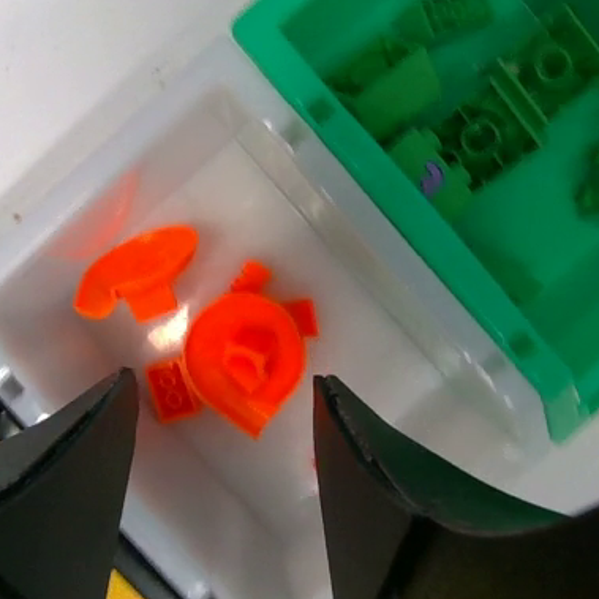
Does the orange lego seen at (139, 271) lie left or right of the jaws?
left
Compute the depth of the orange lego seen at (139, 271) in camera coordinates. Report lengths in centimetres. Digits only.
22.2
